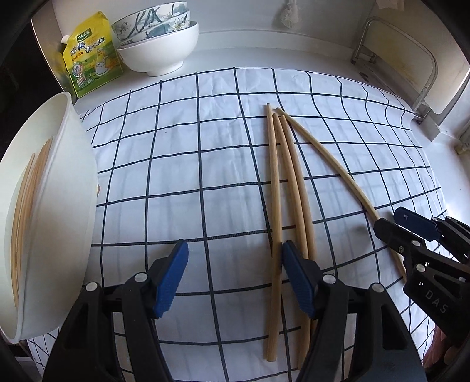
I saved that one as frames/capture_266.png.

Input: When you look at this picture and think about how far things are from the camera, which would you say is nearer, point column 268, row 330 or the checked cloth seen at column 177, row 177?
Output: point column 268, row 330
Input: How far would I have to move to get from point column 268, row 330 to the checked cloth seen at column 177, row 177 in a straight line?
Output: 13.8 cm
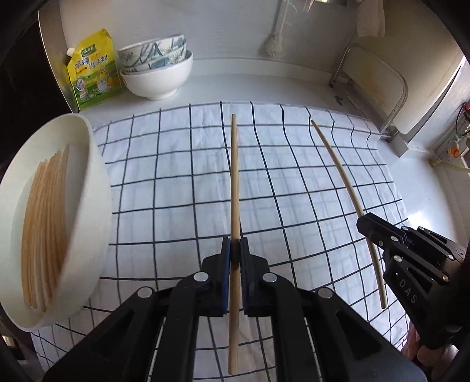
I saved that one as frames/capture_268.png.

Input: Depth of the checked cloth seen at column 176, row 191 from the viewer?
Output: 19.9 cm
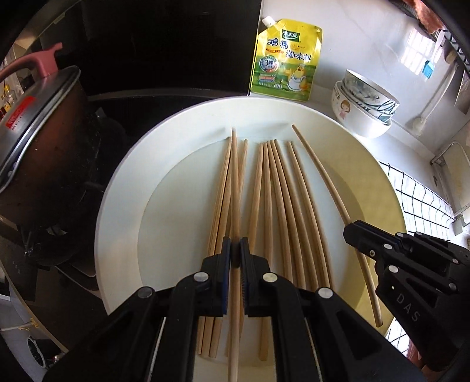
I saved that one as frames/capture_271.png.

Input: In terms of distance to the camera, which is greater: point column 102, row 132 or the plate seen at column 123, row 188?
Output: point column 102, row 132
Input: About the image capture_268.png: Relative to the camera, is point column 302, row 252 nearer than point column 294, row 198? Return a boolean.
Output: true
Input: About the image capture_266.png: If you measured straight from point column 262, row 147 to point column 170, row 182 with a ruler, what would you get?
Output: 8.7 cm
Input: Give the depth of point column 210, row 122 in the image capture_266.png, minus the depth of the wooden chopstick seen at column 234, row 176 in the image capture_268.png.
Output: 2.4 cm
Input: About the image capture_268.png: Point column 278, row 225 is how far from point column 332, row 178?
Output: 11.4 cm
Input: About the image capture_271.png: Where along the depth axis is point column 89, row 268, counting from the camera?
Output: 14.8 cm
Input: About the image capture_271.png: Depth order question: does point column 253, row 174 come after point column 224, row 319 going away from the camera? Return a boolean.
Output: true
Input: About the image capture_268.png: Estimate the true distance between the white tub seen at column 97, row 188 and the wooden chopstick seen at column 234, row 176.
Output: 12.5 cm
